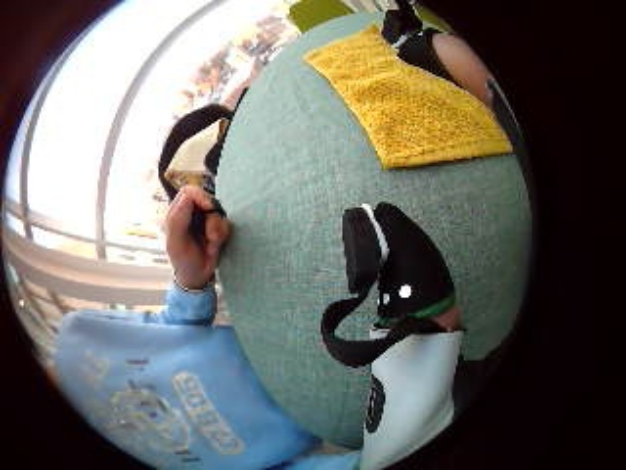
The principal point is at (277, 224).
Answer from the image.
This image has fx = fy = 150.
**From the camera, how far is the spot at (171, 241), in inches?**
6.5 inches

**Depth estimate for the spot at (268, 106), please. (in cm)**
21.0 centimetres

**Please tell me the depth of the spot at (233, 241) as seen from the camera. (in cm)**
20.8 centimetres

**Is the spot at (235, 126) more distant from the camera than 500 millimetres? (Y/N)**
N

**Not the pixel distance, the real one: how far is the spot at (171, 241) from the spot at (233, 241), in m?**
0.084 metres

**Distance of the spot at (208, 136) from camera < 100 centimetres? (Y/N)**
Y

